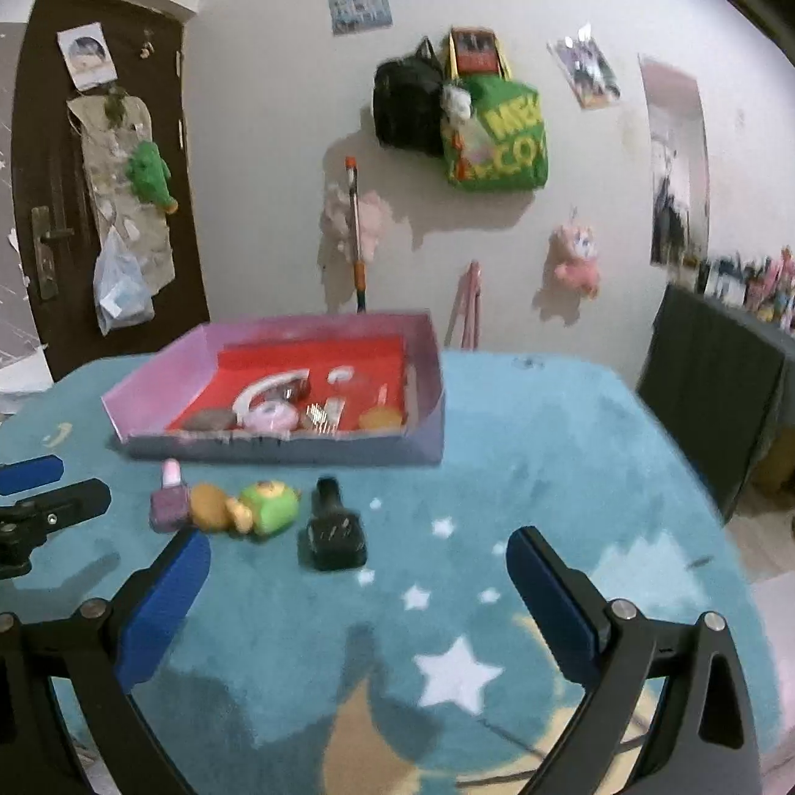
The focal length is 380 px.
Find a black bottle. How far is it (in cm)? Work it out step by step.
Location: (333, 534)
Endpoints: (307, 524), (361, 523)
Apparent size = sqrt((361 - 307)**2 + (524 - 523)**2) = 54 px
Actual size ~ 3.4 cm
Distance = focal length * actual size / apparent size = 380 * 3.4 / 54 = 23.9 cm
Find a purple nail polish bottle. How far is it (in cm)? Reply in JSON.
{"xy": [168, 499], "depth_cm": 25.8}
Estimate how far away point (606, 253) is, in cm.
100.1
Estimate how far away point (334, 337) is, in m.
0.474
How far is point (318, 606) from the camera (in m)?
0.198
